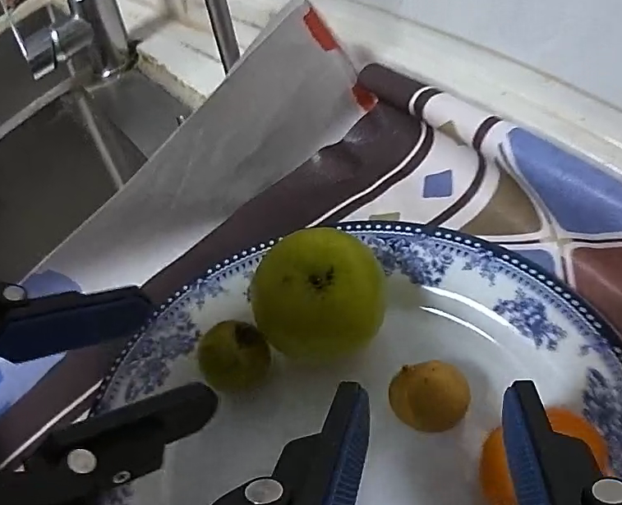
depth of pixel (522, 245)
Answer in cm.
21.3 cm or so.
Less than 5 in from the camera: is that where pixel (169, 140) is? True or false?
False
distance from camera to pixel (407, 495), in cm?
The depth is 15.7 cm.
